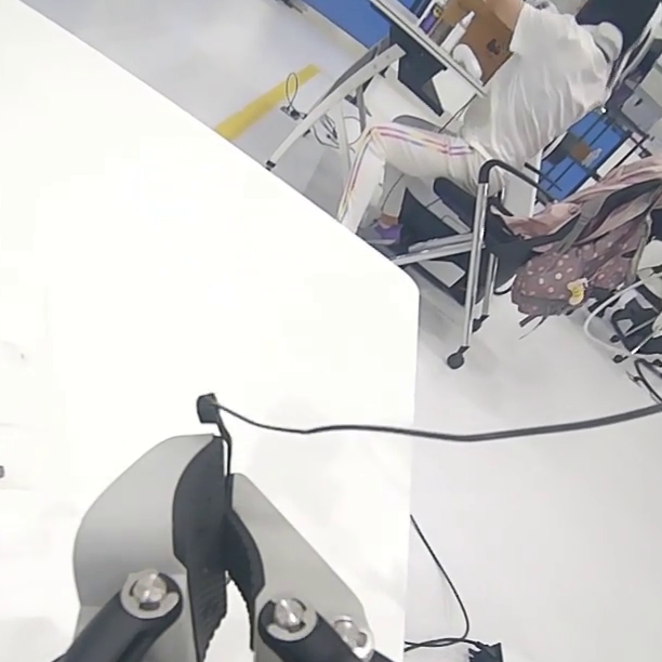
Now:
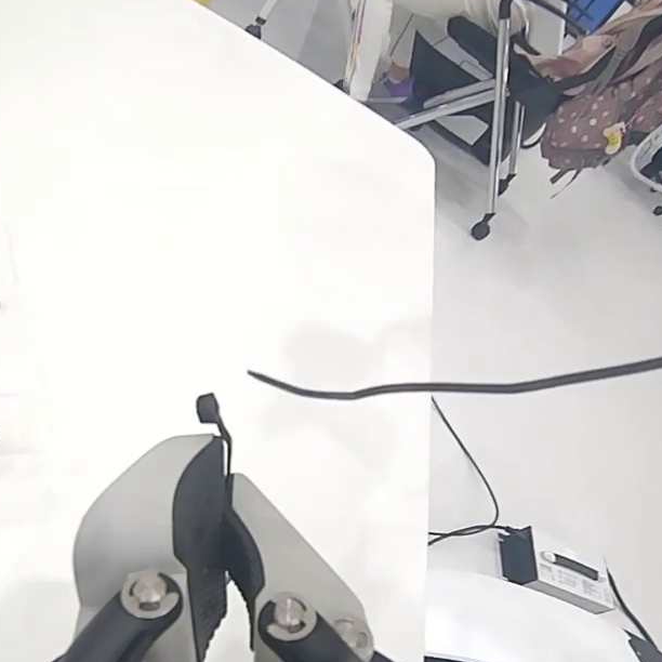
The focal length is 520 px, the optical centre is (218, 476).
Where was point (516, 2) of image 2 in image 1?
[494, 170]
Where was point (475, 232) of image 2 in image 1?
[450, 361]
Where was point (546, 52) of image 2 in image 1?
[519, 214]
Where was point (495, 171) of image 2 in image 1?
[470, 311]
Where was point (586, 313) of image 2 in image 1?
[552, 444]
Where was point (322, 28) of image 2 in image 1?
[324, 176]
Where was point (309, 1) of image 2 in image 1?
[314, 154]
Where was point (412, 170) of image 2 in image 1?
[399, 294]
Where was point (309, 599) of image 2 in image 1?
moved
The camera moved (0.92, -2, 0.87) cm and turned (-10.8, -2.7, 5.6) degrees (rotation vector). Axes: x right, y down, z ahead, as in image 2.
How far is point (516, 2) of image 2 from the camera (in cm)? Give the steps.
Match in image 1: (494, 170)
Lens distortion: too large to triangulate
Estimated depth ≈ 145.8 cm
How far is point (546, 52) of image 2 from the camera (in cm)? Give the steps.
Match in image 1: (519, 214)
Lens distortion: too large to triangulate
Estimated depth ≈ 158.0 cm
